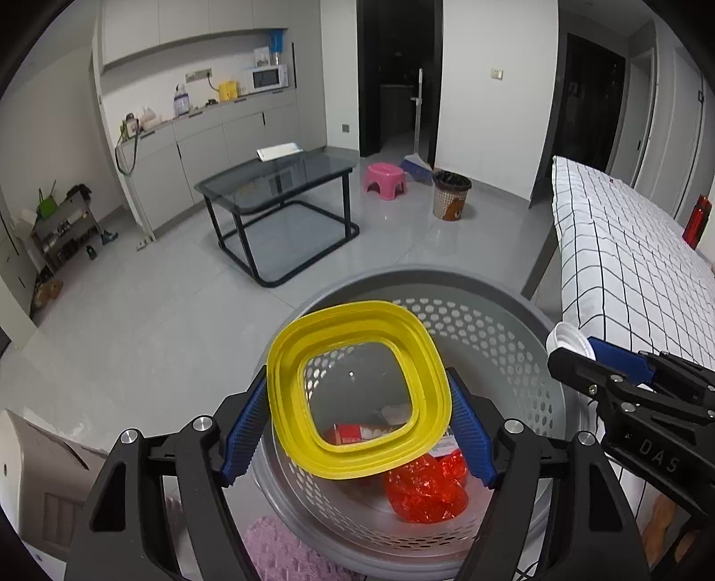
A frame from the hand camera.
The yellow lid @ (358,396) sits 32 cm from the camera.
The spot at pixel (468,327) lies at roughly 28 cm from the camera.
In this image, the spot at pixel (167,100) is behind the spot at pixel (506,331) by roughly 107 cm.
